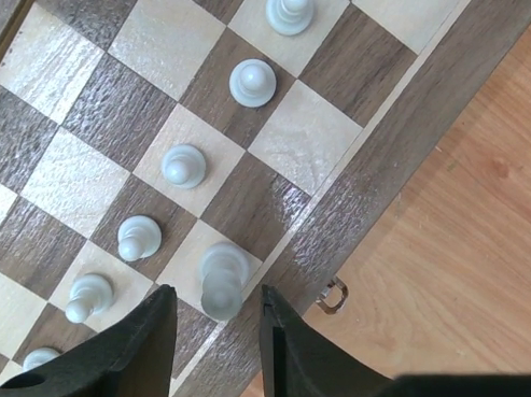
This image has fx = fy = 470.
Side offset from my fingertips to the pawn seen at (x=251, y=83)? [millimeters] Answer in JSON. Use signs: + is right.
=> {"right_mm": 11}
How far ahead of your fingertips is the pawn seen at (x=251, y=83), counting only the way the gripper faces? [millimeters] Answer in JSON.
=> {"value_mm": 55}
